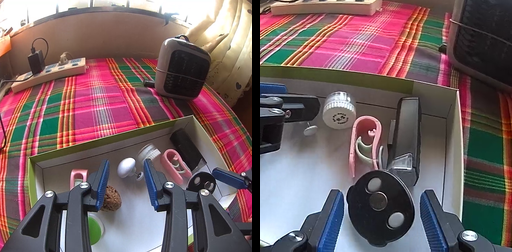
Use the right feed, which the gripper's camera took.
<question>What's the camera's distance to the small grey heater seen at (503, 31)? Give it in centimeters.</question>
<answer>17.2 centimeters</answer>
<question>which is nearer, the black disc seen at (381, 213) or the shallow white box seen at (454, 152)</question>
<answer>The black disc</answer>
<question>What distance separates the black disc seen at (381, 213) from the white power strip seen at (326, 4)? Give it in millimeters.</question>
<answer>411 millimeters</answer>
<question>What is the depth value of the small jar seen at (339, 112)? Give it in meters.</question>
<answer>0.162 meters</answer>
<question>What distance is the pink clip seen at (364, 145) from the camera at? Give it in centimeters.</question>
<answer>15.4 centimeters</answer>
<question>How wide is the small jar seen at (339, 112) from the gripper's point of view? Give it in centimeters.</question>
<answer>2.6 centimeters</answer>
